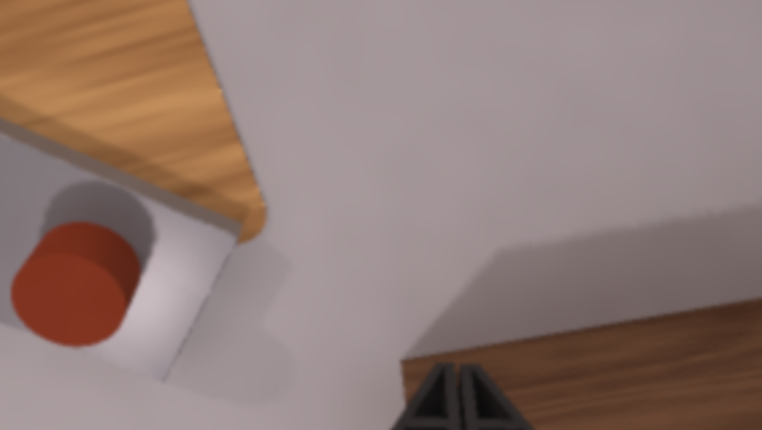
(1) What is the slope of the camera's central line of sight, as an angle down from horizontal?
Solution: 63 deg.
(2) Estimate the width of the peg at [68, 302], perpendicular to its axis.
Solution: 3 centimeters.
